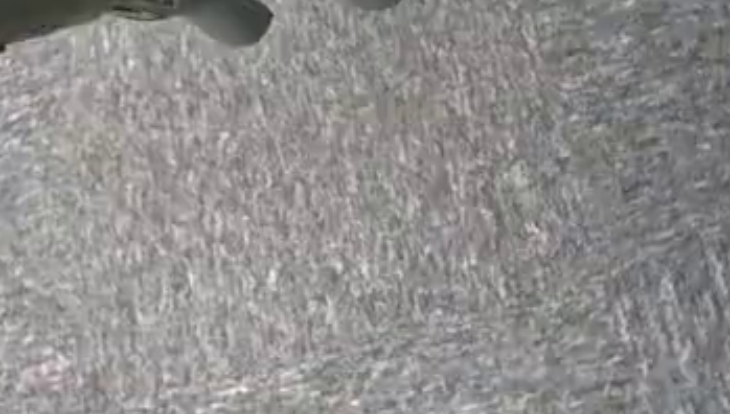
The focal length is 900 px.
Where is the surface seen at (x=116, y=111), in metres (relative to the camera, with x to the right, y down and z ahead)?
(-0.245, -0.094, 0.879)

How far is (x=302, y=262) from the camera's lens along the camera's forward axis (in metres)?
0.76

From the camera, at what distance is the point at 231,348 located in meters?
0.76

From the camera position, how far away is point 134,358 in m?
0.79

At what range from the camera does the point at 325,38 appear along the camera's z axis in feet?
2.65

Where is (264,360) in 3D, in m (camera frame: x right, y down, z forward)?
(-0.083, 0.127, 0.742)

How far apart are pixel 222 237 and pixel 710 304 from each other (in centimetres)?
40.4

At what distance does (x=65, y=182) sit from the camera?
0.88 meters

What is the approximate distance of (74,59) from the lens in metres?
0.92

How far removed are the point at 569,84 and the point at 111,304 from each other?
1.470 ft

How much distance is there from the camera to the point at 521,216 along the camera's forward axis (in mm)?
692

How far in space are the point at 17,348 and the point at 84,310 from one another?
8.1cm

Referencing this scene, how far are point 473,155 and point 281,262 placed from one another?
18.5cm

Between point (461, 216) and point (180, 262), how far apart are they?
26.0 cm

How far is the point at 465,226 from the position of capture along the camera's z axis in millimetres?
708

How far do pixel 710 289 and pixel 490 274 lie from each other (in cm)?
15.8

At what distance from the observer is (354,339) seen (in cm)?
71.6

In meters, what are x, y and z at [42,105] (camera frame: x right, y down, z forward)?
(-0.333, -0.105, 0.920)
